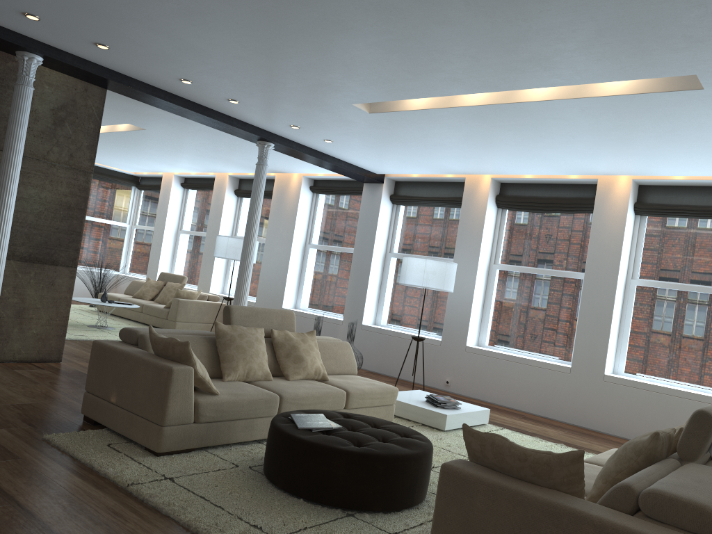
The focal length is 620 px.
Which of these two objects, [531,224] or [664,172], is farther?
[531,224]

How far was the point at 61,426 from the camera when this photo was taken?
13.9ft

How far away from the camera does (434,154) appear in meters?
7.59

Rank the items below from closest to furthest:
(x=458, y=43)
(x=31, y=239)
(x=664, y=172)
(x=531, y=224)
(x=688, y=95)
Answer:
1. (x=458, y=43)
2. (x=688, y=95)
3. (x=31, y=239)
4. (x=664, y=172)
5. (x=531, y=224)

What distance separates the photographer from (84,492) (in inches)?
125

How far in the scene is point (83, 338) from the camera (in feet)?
26.7

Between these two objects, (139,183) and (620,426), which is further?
(139,183)

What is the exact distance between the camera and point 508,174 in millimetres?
8037

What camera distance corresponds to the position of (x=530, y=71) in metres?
4.49

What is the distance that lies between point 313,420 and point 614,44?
301cm

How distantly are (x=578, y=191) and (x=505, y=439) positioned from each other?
20.1 feet

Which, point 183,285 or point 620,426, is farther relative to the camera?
point 183,285

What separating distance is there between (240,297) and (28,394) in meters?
3.16

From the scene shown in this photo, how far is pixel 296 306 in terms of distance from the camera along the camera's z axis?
10.9m

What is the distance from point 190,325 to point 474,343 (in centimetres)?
476

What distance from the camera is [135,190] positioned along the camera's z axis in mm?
14597

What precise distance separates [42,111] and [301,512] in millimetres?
4803

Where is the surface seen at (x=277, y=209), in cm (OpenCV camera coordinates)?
(-140, -103, 1105)

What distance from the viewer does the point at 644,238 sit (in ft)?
24.6

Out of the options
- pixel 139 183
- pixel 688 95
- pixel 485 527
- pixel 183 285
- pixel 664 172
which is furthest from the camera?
pixel 139 183

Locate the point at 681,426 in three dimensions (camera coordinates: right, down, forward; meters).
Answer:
(1.90, 0.93, 3.60)

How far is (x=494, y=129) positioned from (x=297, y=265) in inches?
217

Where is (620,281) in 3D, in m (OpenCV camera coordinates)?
(3.15, 0.18, 7.35)
